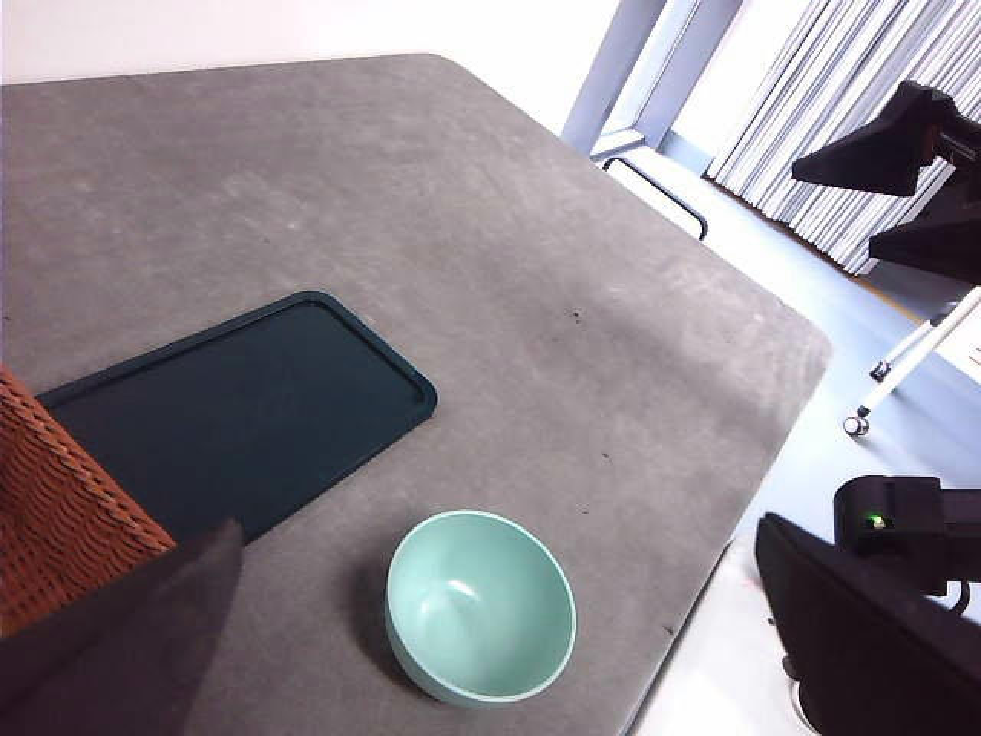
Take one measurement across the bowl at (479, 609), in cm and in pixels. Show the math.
Real size ≈ 12.1 cm
Edges: (480, 511), (480, 706)
Apparent size = 706 − 511 = 195 px
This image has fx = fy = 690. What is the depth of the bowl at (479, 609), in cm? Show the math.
Distance = focal length × real size ÷ apparent size = 690 × 12.1 ÷ 195 = 42.8 cm
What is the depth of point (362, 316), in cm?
63.5
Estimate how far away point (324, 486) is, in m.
0.491
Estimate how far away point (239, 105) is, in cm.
80.6
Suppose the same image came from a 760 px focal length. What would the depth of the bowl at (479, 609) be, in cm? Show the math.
Distance = focal length × real size ÷ apparent size = 760 × 12.1 ÷ 195 = 47.2 cm
